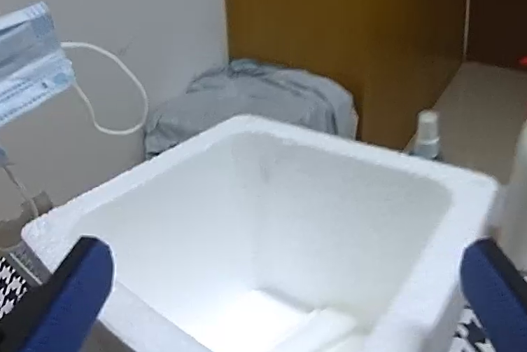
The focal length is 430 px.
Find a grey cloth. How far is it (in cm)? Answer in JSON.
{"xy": [240, 88], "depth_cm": 153.4}
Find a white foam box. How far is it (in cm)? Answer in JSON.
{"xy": [275, 329], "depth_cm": 29.2}
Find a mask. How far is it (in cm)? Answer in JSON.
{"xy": [22, 66], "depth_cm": 17.0}
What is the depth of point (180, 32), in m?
1.498
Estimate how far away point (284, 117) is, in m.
1.312
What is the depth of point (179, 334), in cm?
12.7
